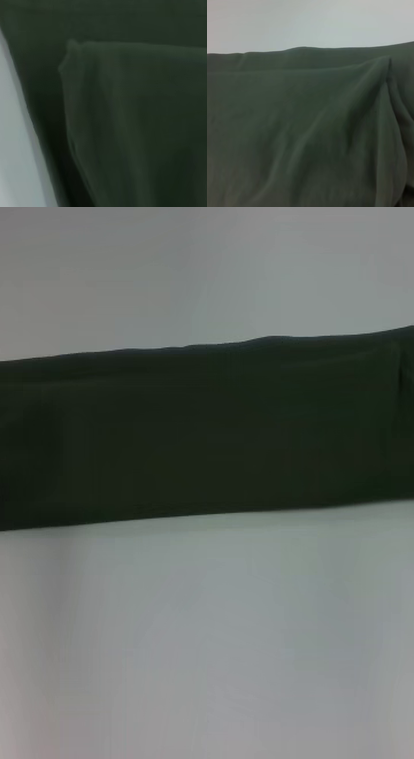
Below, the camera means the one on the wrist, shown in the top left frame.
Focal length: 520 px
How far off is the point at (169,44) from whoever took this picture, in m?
0.294 metres
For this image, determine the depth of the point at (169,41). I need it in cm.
29.8 centimetres
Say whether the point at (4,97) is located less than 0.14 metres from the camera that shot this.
no
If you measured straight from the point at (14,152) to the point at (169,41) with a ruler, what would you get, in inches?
4.7 inches
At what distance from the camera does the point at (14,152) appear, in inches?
8.7 inches
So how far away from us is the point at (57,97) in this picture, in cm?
24.8 centimetres
